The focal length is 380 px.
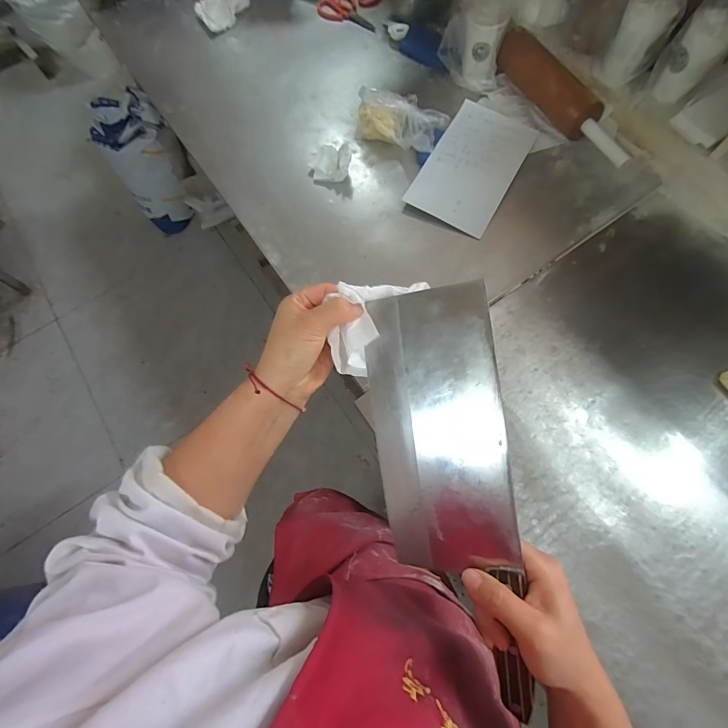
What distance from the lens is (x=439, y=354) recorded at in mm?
292

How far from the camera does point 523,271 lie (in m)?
0.701

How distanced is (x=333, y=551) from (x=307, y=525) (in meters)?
0.054

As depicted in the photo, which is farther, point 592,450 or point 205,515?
point 592,450

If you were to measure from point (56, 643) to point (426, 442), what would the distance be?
0.253m

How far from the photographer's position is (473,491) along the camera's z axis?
293 millimetres

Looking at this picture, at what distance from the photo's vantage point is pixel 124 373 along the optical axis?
52.79 inches

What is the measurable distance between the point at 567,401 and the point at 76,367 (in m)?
1.520

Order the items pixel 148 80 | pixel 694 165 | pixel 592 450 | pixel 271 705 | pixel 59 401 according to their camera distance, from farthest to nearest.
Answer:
pixel 59 401 > pixel 148 80 > pixel 694 165 > pixel 592 450 > pixel 271 705

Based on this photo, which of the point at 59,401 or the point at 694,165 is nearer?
the point at 694,165

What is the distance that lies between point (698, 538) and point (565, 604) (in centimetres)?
46.2

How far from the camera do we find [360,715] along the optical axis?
0.719 feet

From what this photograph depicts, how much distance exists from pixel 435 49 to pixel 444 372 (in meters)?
0.882

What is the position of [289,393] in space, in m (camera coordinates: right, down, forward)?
(-0.062, 0.024, 0.314)

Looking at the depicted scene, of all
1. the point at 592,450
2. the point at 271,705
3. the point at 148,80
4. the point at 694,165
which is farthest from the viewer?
the point at 148,80

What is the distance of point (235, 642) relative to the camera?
0.228 metres

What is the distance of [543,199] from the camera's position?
72.8 centimetres

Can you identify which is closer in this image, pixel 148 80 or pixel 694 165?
pixel 694 165

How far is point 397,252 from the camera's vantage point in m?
0.716

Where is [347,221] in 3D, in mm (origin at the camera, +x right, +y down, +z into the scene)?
(-32, -276, 735)

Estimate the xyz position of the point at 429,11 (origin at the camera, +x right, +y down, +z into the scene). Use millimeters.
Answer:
(145, -780, 837)

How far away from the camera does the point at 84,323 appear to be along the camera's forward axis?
138.0cm

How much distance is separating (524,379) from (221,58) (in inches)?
37.47
